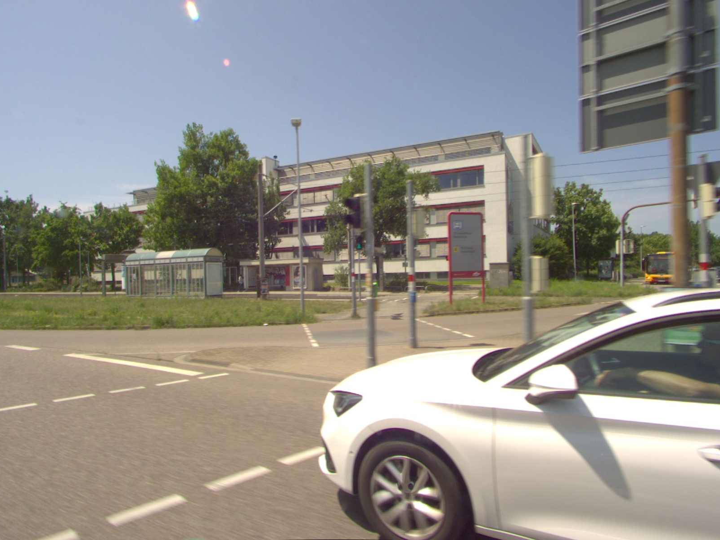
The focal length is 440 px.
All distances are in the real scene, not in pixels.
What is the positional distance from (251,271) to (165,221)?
14.1 meters

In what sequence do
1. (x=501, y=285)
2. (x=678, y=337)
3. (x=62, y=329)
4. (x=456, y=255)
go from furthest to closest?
(x=501, y=285) → (x=456, y=255) → (x=62, y=329) → (x=678, y=337)

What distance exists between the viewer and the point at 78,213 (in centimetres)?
5478

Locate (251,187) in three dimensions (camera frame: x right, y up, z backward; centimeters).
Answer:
(-1006, 727, -4036)

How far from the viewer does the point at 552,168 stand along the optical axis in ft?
21.3

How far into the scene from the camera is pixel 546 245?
40887mm

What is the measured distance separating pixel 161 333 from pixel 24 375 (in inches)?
249

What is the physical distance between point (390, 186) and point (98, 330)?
2357 cm

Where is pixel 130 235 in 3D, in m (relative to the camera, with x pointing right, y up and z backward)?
(-26.20, 3.81, -49.08)

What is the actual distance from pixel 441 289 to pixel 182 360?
28202 mm

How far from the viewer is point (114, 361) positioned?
8.61 m

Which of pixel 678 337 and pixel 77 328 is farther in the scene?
pixel 77 328

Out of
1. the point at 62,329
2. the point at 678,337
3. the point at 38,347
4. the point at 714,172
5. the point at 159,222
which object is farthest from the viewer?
the point at 159,222

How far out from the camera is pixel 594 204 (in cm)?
4534

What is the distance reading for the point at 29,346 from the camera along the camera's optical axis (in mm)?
10661

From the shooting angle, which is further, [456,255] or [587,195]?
[587,195]

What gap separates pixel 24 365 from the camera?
812 centimetres

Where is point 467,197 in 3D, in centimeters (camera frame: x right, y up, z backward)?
(1027, 663, -4318)

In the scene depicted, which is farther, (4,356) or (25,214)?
(25,214)

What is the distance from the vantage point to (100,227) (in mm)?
48440

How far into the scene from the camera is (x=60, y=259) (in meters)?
52.3

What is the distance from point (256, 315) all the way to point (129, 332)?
425 centimetres

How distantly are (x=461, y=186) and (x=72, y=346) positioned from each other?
38541 mm
